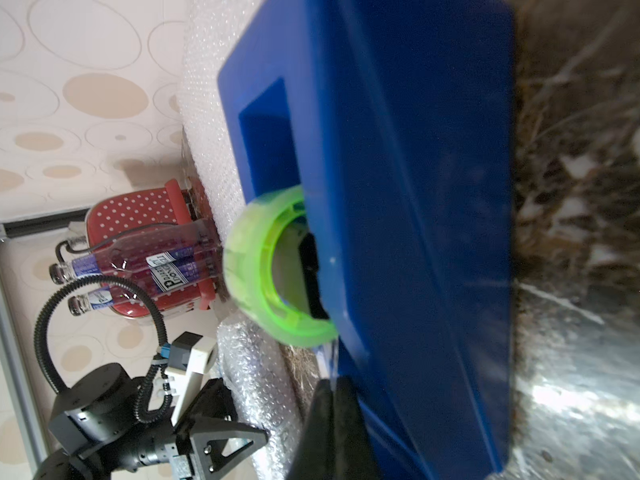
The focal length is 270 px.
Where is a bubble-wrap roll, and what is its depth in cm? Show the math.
Location: (257, 377)
Opposite edges: (235, 403), (291, 385)
Span in pixels = sqrt((291 - 235)^2 + (403 - 385)^2) = 59 px
Actual span: about 6.5 cm
Depth = focal length * actual span / span in pixels = 270 * 6.5 / 59 = 29.7 cm
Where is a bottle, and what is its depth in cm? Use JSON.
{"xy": [161, 245], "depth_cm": 42.1}
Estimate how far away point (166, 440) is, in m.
0.292
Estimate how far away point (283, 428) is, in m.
0.307
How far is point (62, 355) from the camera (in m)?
0.668
